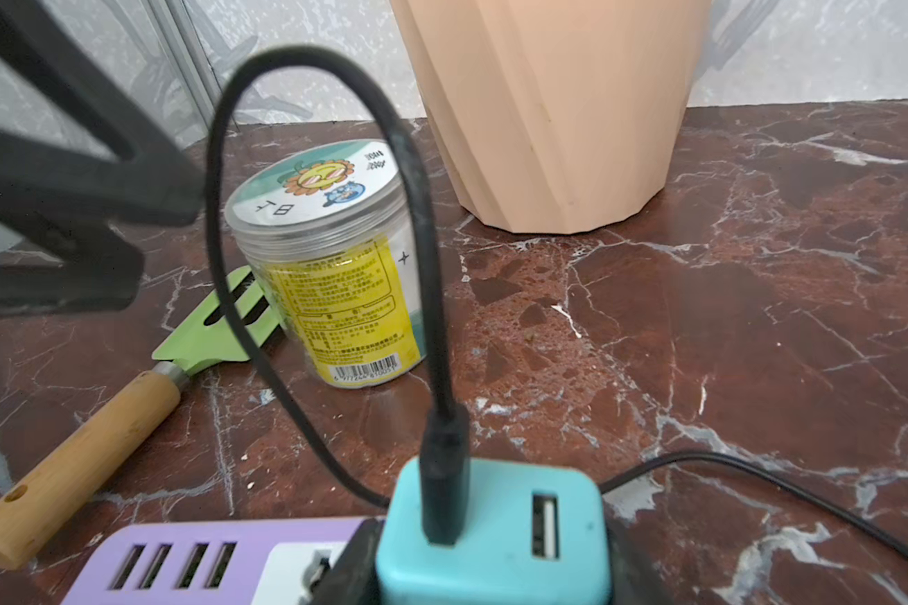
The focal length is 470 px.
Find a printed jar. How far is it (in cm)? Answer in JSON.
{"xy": [319, 213], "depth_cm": 18.2}
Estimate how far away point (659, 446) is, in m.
0.181
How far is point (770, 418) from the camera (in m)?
0.183
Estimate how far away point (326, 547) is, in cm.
13.9
